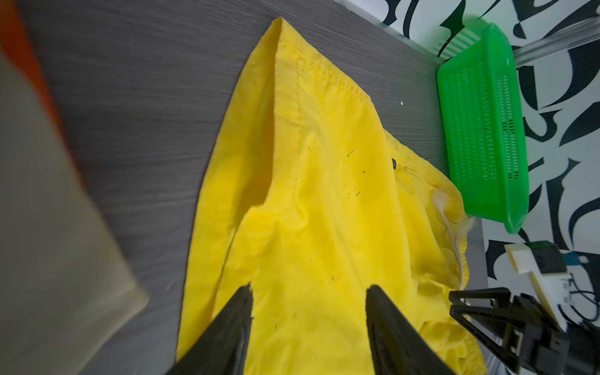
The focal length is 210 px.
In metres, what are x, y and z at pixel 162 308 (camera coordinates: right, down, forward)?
(-0.099, 0.083, 0.144)

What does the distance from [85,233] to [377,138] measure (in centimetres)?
25.7

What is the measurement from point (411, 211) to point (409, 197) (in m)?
0.021

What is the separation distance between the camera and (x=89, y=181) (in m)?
0.125

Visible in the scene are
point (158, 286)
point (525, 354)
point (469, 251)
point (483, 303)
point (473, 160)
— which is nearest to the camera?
point (158, 286)

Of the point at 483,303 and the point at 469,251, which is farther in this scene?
the point at 469,251

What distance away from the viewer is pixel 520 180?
52.9 centimetres

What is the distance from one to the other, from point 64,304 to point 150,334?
75 millimetres

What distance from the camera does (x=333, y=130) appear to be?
0.235m

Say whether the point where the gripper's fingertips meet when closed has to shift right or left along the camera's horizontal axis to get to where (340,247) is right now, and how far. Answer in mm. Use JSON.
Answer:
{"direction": "right", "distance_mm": 36}

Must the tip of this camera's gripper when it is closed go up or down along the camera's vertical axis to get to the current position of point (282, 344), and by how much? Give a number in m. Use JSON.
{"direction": "down", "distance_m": 0.082}

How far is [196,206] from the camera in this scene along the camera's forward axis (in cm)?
16.0

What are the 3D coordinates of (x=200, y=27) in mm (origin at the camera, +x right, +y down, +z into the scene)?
(-86, -115, 169)

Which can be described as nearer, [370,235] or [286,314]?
[286,314]

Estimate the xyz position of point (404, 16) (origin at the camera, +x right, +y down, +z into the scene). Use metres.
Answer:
(0.174, -0.272, 0.373)

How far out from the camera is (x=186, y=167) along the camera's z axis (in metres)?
0.157

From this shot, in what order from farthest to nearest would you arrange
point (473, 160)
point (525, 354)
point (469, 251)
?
point (469, 251)
point (473, 160)
point (525, 354)

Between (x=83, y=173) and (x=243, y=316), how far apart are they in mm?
127

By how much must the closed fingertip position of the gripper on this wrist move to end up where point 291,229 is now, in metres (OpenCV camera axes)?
(-0.013, -0.007, 0.104)

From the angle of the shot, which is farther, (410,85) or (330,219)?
(410,85)

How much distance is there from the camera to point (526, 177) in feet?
1.719

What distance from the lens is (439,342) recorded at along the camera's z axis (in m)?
0.341

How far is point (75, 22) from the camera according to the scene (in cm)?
12.6

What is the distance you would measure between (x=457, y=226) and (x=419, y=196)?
114 mm

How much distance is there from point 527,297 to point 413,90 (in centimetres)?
34.4

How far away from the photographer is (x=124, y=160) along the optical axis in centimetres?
13.6

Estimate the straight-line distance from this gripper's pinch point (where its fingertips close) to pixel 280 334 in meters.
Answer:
0.117
